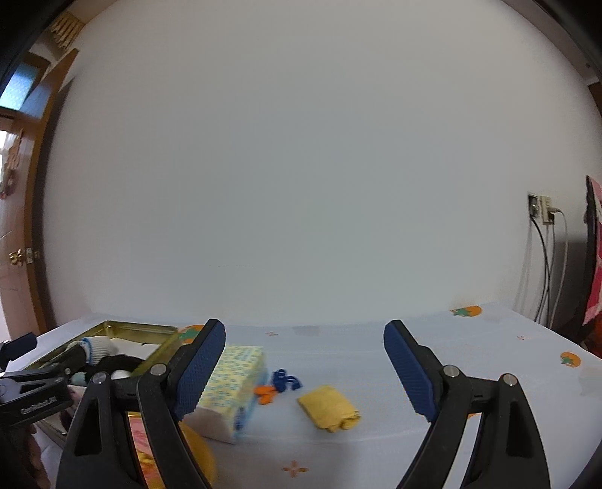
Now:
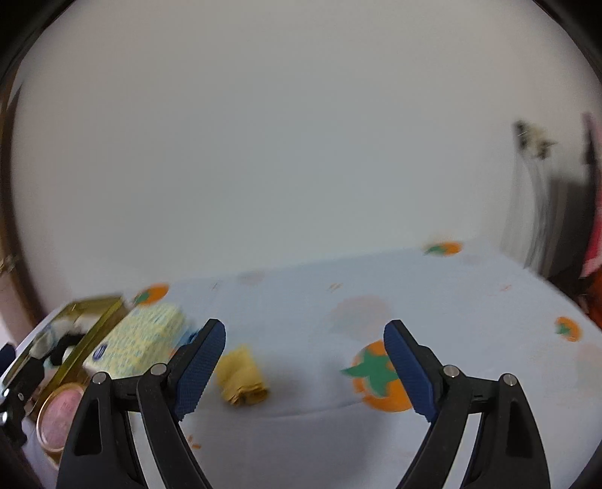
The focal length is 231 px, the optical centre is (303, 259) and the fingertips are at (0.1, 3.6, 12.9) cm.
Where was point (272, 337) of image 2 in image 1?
[345, 379]
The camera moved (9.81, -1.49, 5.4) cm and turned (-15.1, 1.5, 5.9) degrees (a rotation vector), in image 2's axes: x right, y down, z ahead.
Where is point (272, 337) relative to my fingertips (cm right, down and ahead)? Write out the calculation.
In image 1: (345, 379)
Lens distortion: too large to triangulate
Depth ≈ 26.7 cm
Right of the camera ≈ -3.7 cm
Down from the camera ≈ 9.5 cm
Offset = (right, down, depth) - fingertips = (-3.7, 9.5, 26.7) - (0.1, 3.6, 12.9) = (-3.8, 5.9, 13.8) cm
Is that point where the fingertips would close? no
